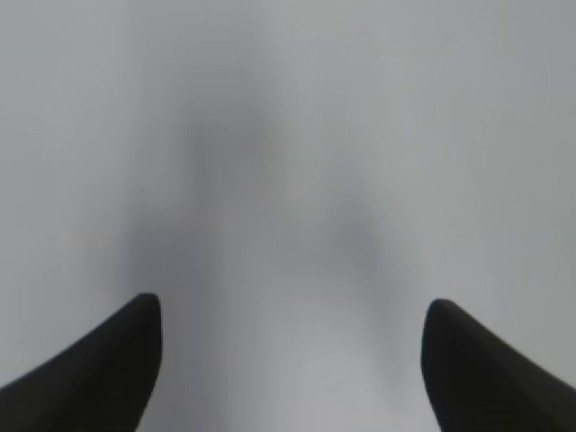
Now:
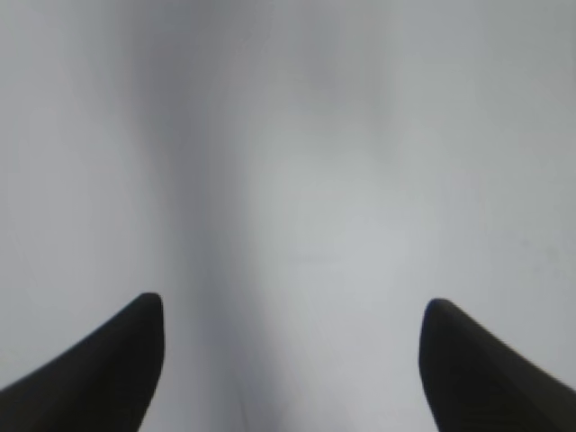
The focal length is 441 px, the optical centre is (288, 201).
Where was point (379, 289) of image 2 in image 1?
out of view
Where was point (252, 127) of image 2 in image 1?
[231, 329]
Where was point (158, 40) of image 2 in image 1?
[130, 231]
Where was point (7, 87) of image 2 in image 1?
out of view
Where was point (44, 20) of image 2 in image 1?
[8, 212]
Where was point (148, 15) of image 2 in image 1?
[122, 207]
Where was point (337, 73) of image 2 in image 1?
[330, 265]
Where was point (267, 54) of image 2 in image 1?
[251, 245]
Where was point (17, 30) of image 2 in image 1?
out of view
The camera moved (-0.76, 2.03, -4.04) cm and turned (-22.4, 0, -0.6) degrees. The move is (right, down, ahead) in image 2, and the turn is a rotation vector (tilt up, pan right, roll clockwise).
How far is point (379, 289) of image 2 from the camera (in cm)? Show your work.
Same point in image 1: out of view, so can't triangulate
Estimated depth ≈ 30.3 cm
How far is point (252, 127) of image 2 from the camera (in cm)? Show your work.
Same point in image 1: (231, 329)
Lens distortion: small
Without the rotation = (231, 329) rotated by (22.4, 0, 0.6) degrees = (233, 152)
Parallax in y = 152 - 127 = 25 px
Pixels from centre = 152 - 201 = -49 px
Depth = (focal length × move down - pixels from centre × move ahead) / parallax = (441 × 2.03 - (-49) × (-4.04)) / 25 = (895.23 - 197.96) / 25 = 697.27 / 25 = 27.9 cm
